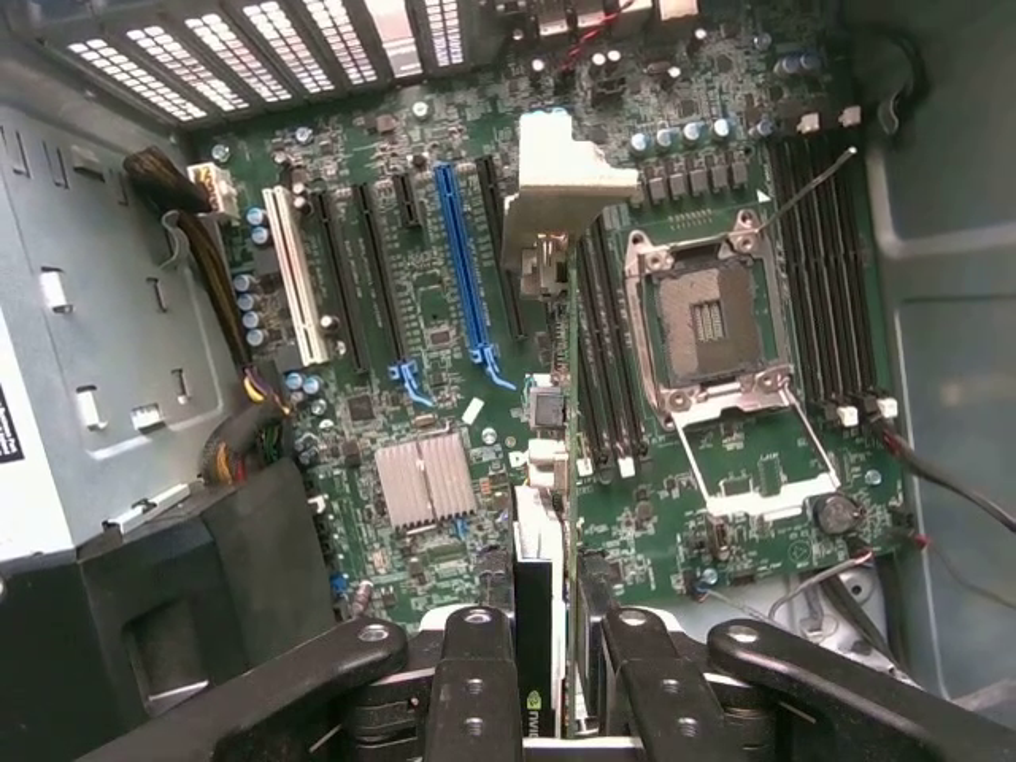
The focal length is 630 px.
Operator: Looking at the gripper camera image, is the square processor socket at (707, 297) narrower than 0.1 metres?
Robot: yep
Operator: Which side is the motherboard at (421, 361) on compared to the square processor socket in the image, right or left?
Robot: left
